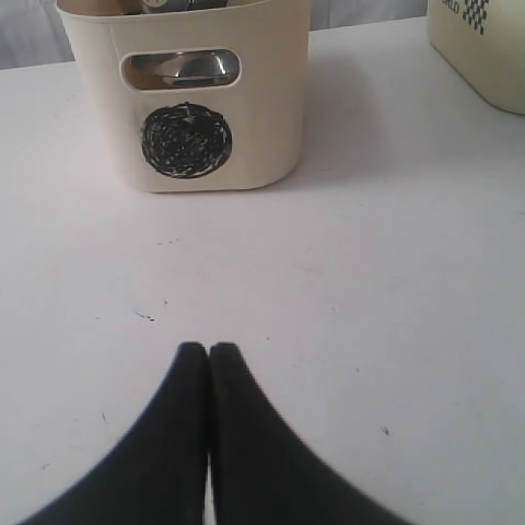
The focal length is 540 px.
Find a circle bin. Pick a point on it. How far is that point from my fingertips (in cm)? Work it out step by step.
Where the fingertips would meet: pixel (207, 381), depth ~ 12.0 cm
Circle bin: pixel (196, 92), depth ~ 36.3 cm
Forward = object depth - fingertip depth = 36.3 - 12.0 = 24.3 cm
Right of the fingertips ~ -0.4 cm
Down from the fingertips ~ -13.0 cm
Straight-line distance = sqrt(forward**2 + right**2 + down**2) = sqrt(24.3**2 + (-0.4)**2 + (-13.0)**2) = 27.6 cm
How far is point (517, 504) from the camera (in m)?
0.224
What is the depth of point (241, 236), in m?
0.384
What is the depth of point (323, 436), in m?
0.257
